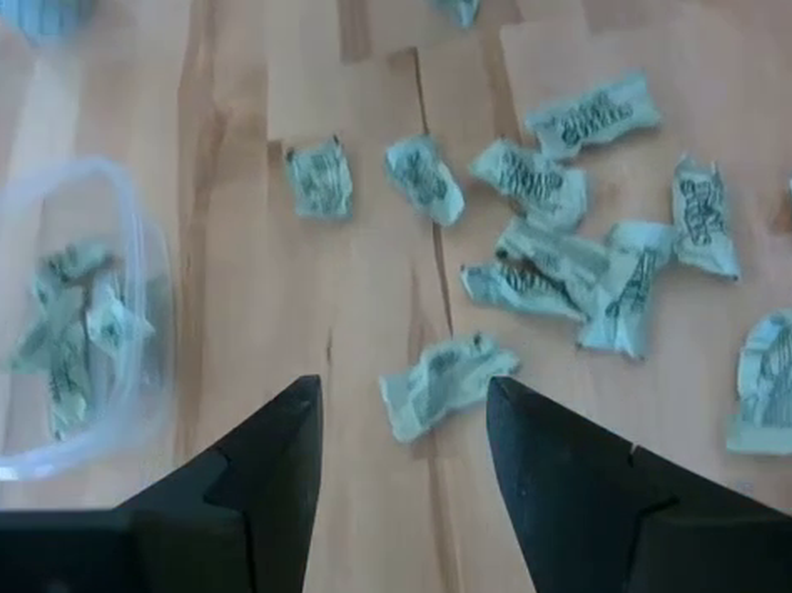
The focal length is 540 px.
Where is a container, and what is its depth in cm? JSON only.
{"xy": [72, 206], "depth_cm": 31.5}
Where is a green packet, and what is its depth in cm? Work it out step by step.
Position in the image: (588, 119)
Edges: (538, 139), (650, 97)
Span in pixels = sqrt((650 - 538)**2 + (139 - 97)**2) = 120 px
True span ~ 5.4 cm
Depth = focal length * true span / span in pixels = 540 * 5.4 / 120 = 24.3 cm
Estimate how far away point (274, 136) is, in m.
0.30
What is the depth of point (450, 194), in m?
0.25
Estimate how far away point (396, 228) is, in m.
0.26
